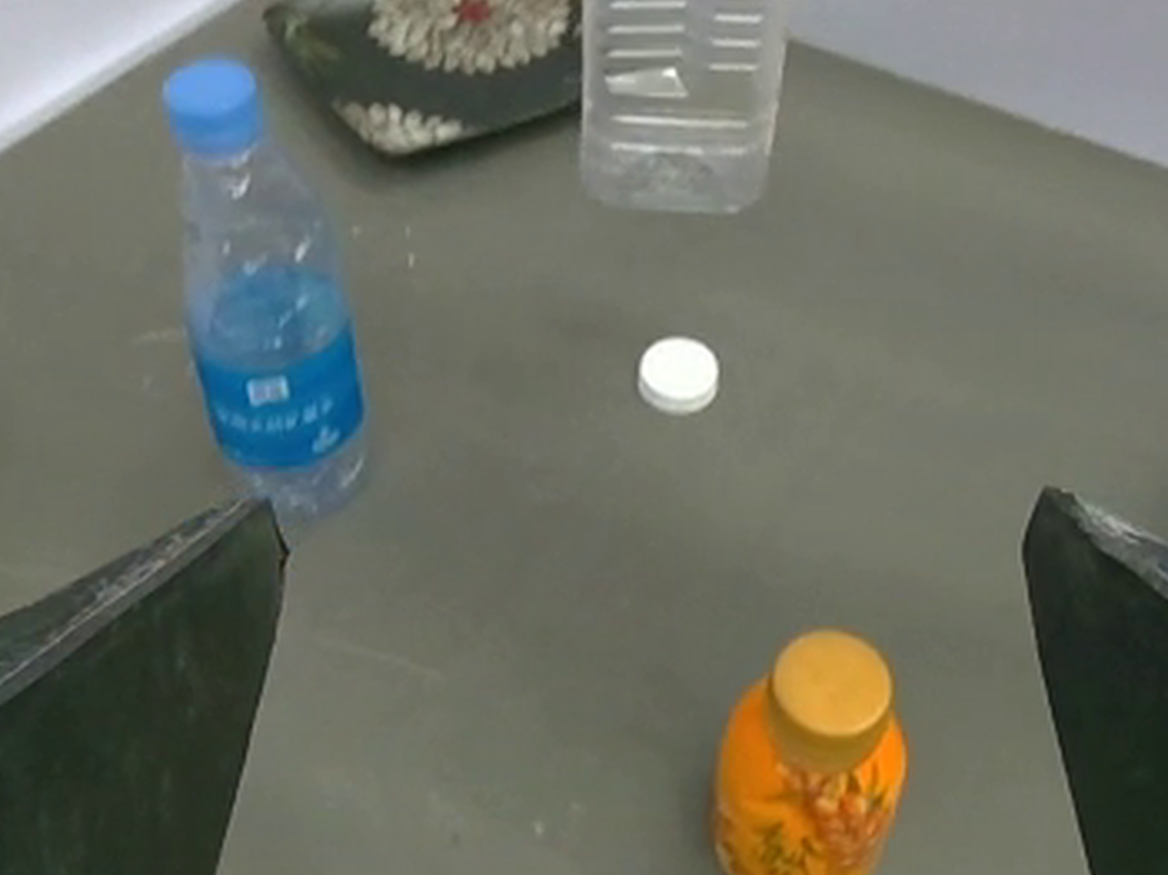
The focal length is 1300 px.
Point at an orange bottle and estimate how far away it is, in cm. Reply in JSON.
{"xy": [810, 756], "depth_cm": 41.2}
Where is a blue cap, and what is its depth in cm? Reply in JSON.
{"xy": [211, 94], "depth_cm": 45.0}
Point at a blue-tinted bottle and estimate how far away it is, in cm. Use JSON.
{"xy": [271, 327], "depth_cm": 50.6}
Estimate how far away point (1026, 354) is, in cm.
68.5
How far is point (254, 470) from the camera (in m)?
0.560
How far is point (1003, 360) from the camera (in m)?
0.683
